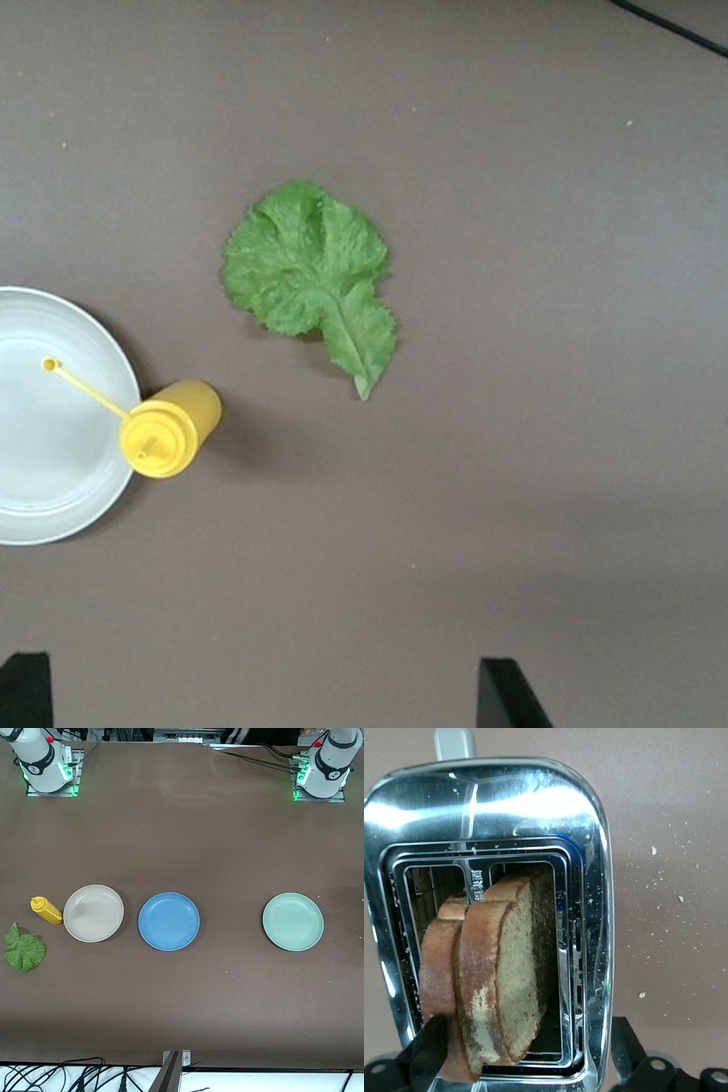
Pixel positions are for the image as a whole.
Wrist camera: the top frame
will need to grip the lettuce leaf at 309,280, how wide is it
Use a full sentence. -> From the image, the width of the lettuce leaf at 309,280 is estimated at 14.6 centimetres.
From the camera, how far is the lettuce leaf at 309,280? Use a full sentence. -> Relative to the camera, the lettuce leaf at 309,280 sits at a depth of 55.3 centimetres.
